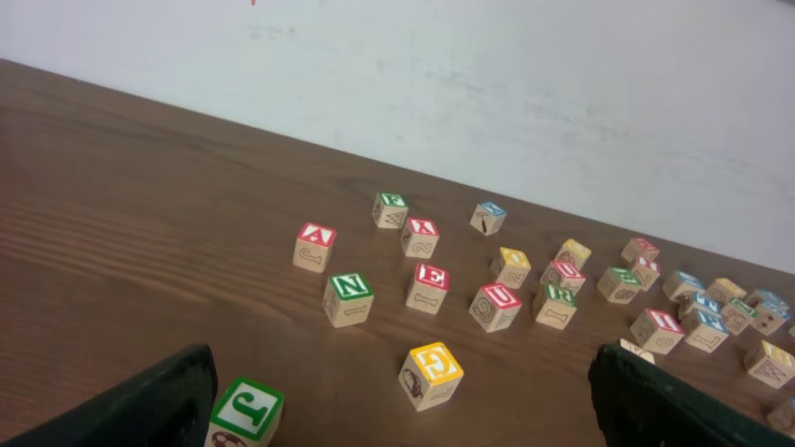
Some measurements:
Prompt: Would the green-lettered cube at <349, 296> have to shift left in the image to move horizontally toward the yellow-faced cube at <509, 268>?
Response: No

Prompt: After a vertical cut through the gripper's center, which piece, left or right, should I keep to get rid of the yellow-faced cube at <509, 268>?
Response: Left

